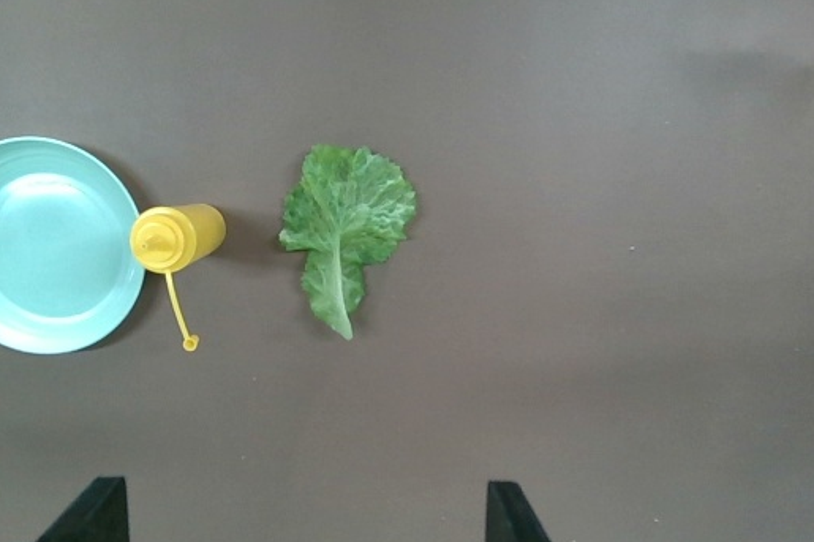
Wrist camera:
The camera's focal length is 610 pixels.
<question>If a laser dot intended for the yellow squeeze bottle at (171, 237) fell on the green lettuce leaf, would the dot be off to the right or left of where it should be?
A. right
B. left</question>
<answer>A.</answer>
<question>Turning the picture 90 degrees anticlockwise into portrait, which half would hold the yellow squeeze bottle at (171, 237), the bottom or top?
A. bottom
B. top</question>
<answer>A.</answer>
